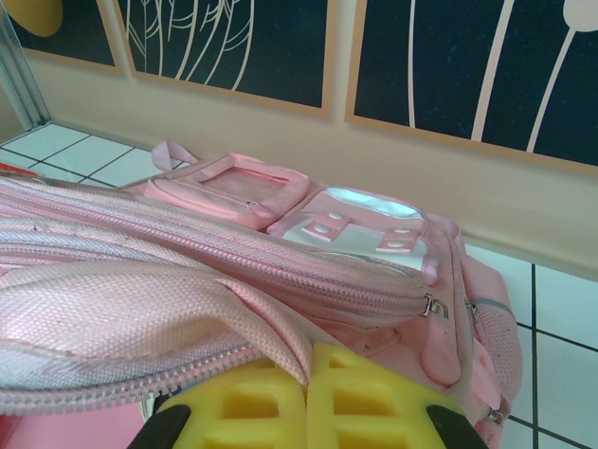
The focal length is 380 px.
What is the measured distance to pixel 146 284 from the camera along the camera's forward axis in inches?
2.91

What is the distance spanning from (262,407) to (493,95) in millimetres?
413

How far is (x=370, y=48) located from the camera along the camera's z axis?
40.9cm

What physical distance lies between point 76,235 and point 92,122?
0.71m

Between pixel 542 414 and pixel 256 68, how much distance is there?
1.550ft

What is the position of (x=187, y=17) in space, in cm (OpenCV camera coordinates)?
(-14.4, -26.7, 48.1)

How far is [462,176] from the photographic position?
447mm

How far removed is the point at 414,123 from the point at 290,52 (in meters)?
0.17

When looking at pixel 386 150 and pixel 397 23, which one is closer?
pixel 397 23

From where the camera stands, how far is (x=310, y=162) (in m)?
0.53

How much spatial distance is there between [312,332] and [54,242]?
0.210 feet

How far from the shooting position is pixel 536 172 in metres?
0.41

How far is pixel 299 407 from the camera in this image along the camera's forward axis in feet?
0.20

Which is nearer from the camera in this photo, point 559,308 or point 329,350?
point 329,350

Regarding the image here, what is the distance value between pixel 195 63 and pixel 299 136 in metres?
0.17

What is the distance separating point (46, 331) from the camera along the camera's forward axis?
66mm

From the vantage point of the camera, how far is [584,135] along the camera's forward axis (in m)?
0.37

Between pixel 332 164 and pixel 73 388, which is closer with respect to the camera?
pixel 73 388

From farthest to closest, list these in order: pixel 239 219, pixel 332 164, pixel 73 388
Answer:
pixel 332 164 → pixel 239 219 → pixel 73 388

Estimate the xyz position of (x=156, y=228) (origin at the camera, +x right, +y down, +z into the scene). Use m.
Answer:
(-0.037, 0.001, 0.098)

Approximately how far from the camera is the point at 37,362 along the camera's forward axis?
0.06m

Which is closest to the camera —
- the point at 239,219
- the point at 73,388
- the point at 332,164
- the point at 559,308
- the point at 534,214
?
the point at 73,388

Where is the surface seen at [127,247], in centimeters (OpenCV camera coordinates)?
(-4.0, 0.5, 8.7)
